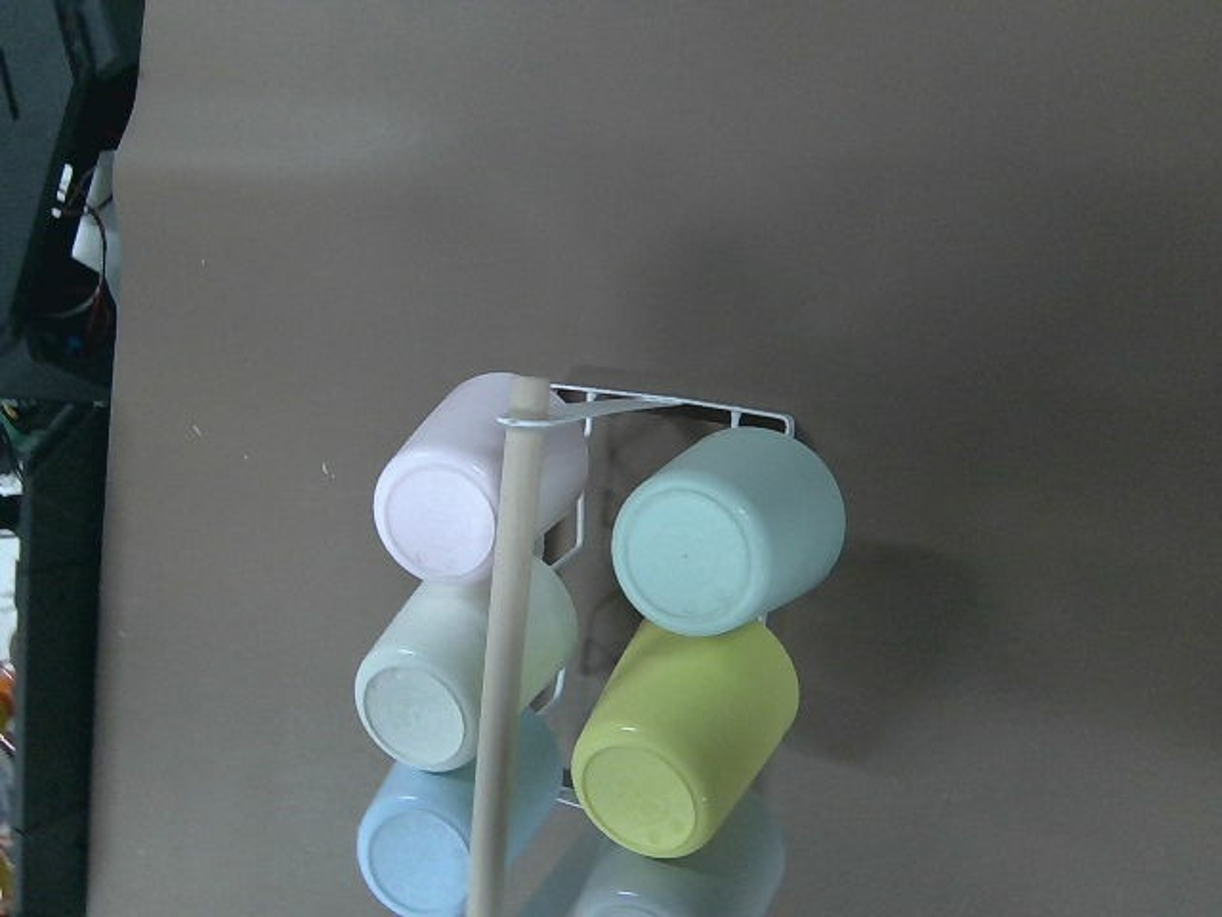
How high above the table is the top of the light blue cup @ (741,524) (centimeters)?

Measured up from the table, the highest point of the light blue cup @ (741,524) is at 16.4 centimeters.

